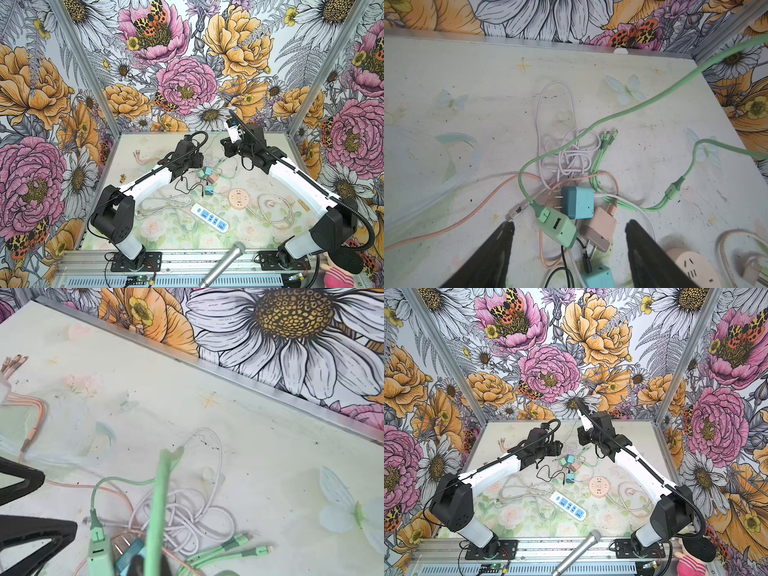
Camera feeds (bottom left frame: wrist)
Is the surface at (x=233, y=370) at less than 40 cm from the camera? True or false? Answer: False
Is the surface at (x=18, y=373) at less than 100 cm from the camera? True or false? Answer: True
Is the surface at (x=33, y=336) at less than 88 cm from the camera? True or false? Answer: True
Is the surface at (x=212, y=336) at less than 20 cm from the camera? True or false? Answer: False
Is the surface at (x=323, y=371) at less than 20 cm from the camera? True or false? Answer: False
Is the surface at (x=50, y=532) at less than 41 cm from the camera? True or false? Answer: True
